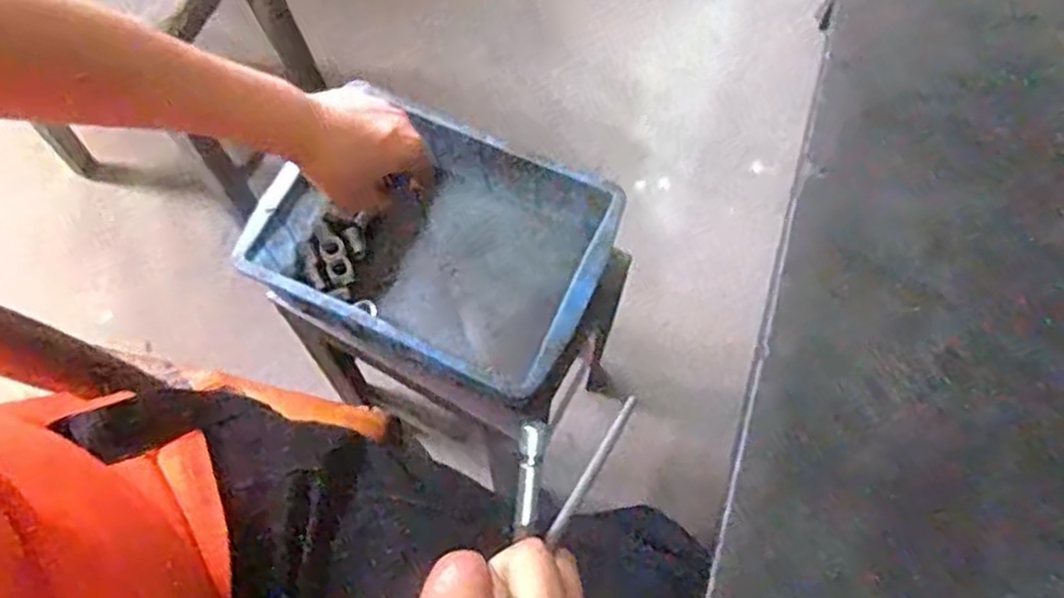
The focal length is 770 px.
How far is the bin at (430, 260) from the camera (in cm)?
59.8
